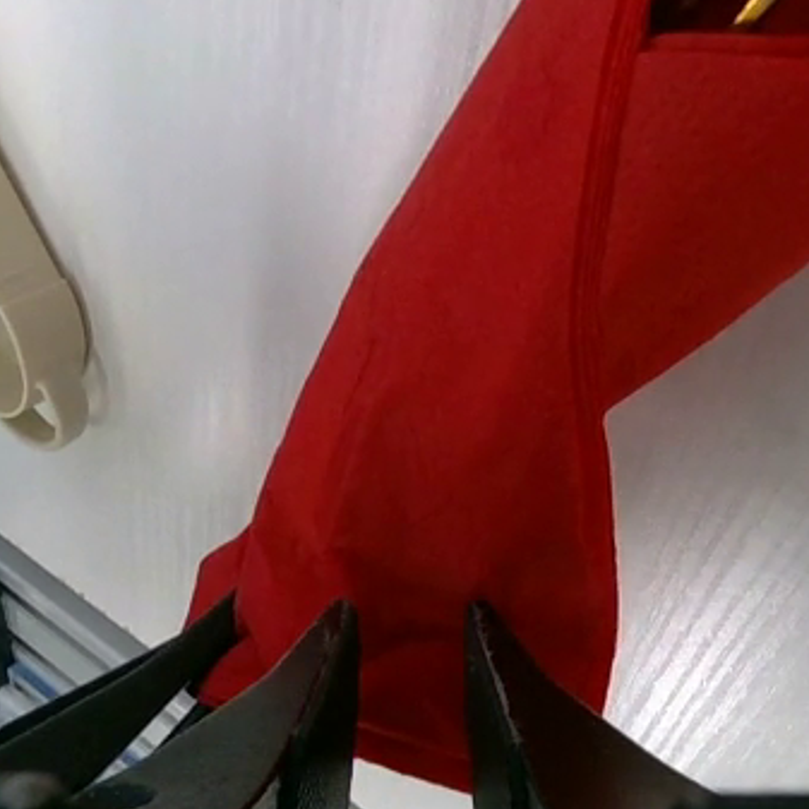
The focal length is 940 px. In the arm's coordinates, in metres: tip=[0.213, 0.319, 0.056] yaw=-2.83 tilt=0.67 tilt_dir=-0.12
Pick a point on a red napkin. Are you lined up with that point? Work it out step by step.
Red napkin: at (625, 181)
Going straight down, the gripper lands at: (406, 616)
Gap right in the picture: about 0.022 m
Gap up in the picture: about 0.069 m
Picture right, in the arm's axes = (cos(yaw), sin(yaw)) = (cos(-2.83), sin(-2.83)) = (-0.952, -0.307)
Picture up, in the arm's axes = (-sin(yaw), cos(yaw)) = (0.307, -0.952)
Move = gap right * picture right + gap up * picture up = 0.022 * (-0.952, -0.307) + 0.069 * (0.307, -0.952) = (0.000, -0.072) m
Goal = tip + move = (0.213, 0.319) + (0.000, -0.072) = (0.213, 0.247) m
Distance to move = sqrt(0.000^2 + (-0.072)^2) = 0.072 m
Lined up (within 0.02 m)? 0.072 >= 0.02, so no
